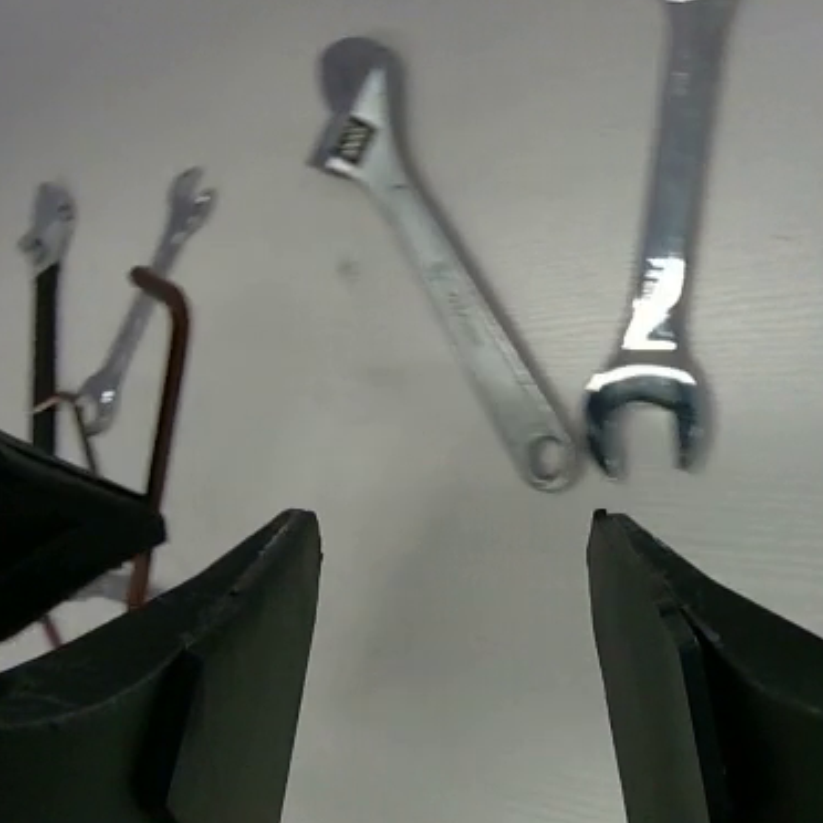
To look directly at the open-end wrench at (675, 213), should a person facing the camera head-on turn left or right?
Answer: Left.
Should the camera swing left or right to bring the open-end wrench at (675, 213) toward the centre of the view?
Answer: Right.
